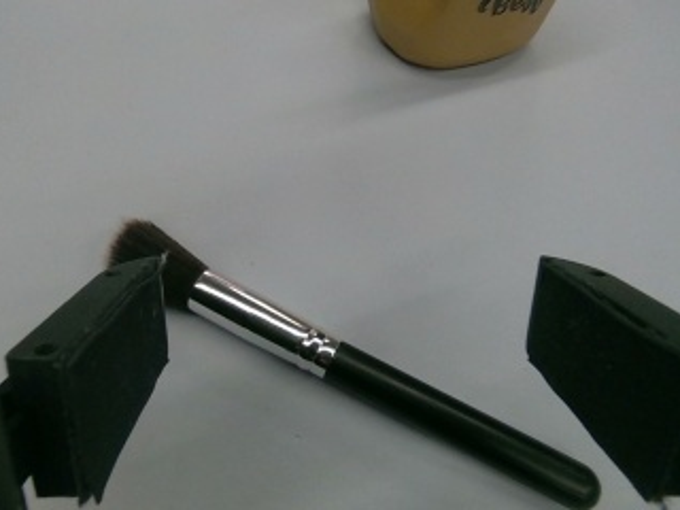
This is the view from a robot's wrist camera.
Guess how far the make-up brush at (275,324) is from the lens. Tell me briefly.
About 13.7 centimetres.
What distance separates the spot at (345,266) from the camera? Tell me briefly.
15.8 centimetres or so.
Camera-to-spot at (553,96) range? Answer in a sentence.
It's 21.5 centimetres away.
